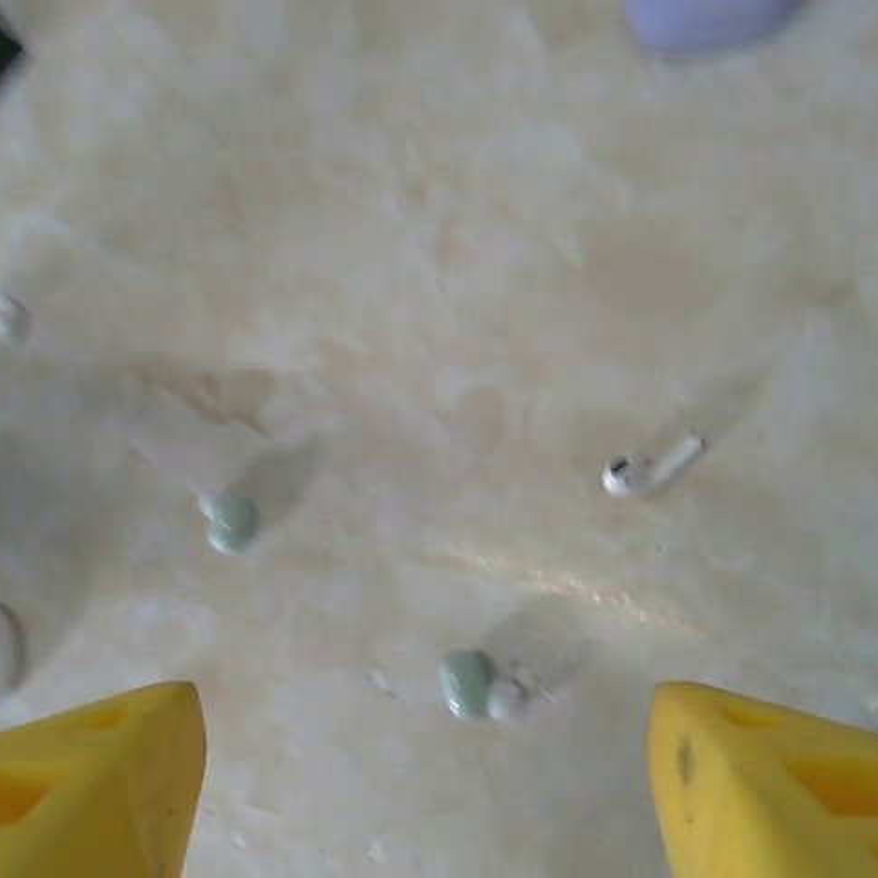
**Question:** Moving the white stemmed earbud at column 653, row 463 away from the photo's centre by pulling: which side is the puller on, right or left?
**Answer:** right

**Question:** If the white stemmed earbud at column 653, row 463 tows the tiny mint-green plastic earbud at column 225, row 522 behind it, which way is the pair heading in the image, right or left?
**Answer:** right

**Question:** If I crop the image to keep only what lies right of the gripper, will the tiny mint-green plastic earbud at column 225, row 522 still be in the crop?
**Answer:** no

